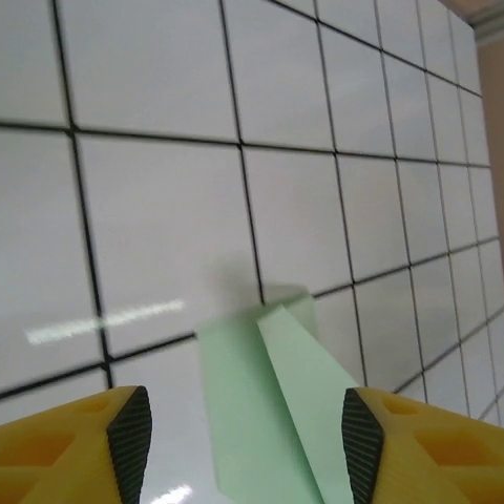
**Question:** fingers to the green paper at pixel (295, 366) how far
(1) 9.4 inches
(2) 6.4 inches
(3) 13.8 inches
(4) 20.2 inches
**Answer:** 2

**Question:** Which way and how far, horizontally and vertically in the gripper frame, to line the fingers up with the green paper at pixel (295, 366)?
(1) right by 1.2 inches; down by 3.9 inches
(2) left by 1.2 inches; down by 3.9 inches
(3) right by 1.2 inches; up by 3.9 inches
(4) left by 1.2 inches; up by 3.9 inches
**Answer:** 1

